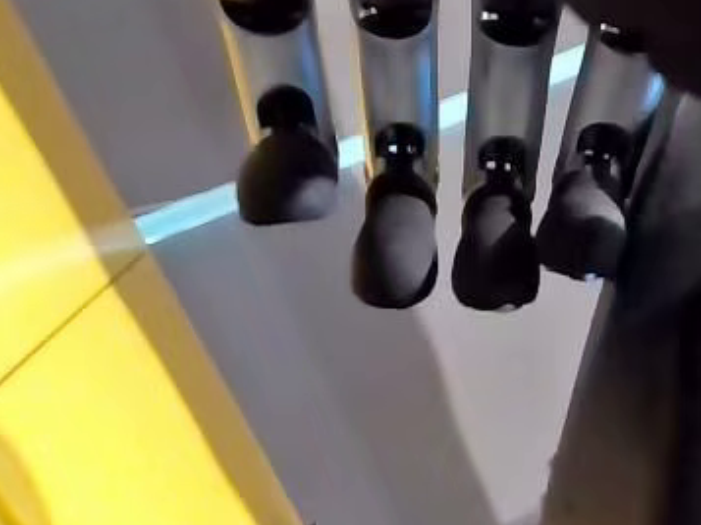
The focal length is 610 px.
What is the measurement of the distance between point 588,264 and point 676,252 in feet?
0.074

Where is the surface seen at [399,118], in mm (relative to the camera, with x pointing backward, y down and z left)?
(-143, -32, -12)

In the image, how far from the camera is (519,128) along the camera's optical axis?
14.2 cm

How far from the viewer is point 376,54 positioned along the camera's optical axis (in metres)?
0.136

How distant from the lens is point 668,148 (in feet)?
0.478

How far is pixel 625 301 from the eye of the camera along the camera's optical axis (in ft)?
0.408

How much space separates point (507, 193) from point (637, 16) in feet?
0.261

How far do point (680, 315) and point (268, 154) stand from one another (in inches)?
3.74

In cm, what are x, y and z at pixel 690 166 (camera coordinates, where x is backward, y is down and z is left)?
(-13.5, -2.3, -7.9)

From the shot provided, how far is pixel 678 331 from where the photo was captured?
109 millimetres

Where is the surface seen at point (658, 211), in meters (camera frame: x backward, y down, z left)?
(-0.133, -0.012, -0.070)

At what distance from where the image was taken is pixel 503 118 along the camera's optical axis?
5.52 inches

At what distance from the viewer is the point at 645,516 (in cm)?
6.3

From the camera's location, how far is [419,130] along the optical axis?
0.143 meters

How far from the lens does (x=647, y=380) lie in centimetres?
7.6
